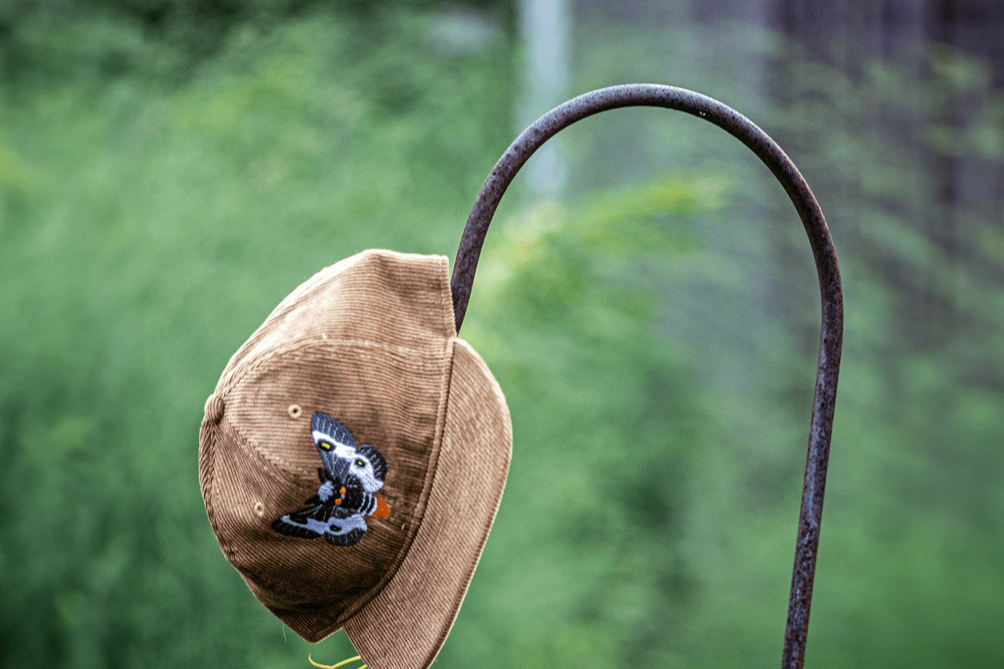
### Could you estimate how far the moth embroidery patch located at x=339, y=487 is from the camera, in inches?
About 29.9 inches.

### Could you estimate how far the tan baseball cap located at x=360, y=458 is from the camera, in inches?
About 29.8 inches.

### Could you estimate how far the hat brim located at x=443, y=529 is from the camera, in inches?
About 30.5 inches.

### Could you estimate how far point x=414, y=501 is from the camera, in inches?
About 30.3 inches.

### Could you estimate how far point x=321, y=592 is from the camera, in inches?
About 31.1 inches.

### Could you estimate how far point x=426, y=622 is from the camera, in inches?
About 30.4 inches.

